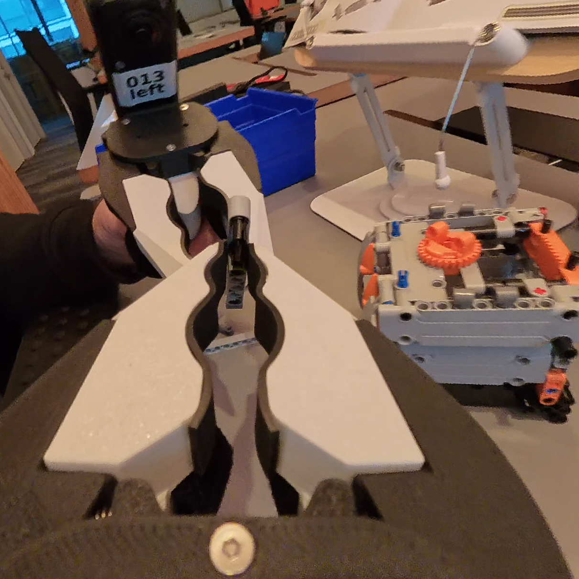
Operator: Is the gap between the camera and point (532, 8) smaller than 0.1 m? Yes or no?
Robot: No.
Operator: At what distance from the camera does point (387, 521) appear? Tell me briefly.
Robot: That's 0.059 m.
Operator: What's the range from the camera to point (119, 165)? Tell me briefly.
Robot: Its depth is about 0.222 m.
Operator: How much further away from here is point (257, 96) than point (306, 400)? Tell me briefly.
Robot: Estimated 0.551 m.
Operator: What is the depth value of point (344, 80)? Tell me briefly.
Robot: It's about 0.834 m away.
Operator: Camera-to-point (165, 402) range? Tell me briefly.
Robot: The depth is 0.071 m.
